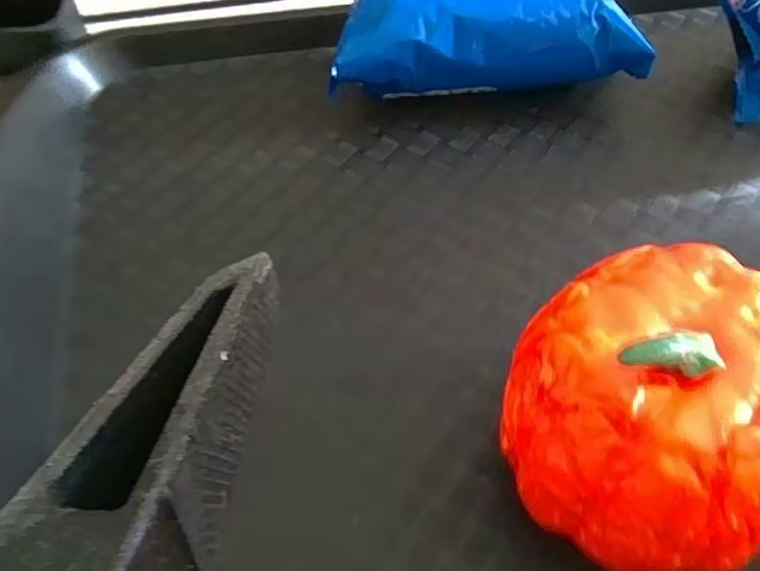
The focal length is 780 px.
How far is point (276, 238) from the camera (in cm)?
25.1
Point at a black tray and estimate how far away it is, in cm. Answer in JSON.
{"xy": [162, 158], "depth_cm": 26.9}
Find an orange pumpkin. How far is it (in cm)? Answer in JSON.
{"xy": [668, 410], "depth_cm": 15.8}
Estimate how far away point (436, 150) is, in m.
0.278
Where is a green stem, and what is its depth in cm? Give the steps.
Pixel: (679, 350)
Edge pixels: (623, 350), (721, 357)
Apparent size = sqrt((721 - 623)^2 + (357 - 350)^2) = 98 px
True size ≈ 2.0 cm
Depth = focal length * true size / apparent size = 780 * 2.0 / 98 = 15.9 cm
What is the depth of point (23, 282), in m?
0.226
